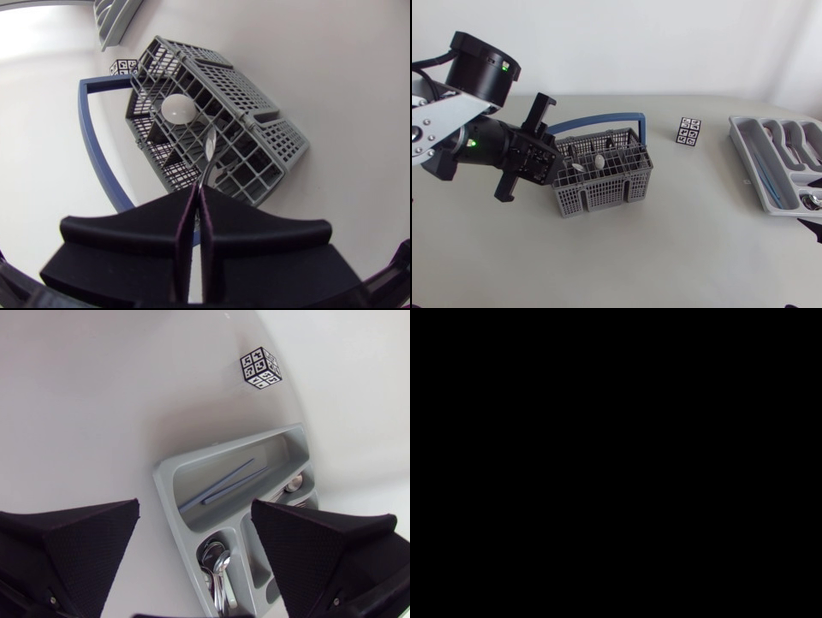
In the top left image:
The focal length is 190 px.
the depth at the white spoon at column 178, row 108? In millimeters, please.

about 198 millimeters

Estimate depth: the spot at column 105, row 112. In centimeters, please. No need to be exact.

about 71 centimeters

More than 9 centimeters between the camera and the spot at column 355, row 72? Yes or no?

yes

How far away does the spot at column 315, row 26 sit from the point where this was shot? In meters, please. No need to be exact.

about 0.17 meters

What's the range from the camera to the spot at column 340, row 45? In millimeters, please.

about 163 millimeters

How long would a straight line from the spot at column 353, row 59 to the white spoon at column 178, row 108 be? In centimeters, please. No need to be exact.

about 22 centimeters

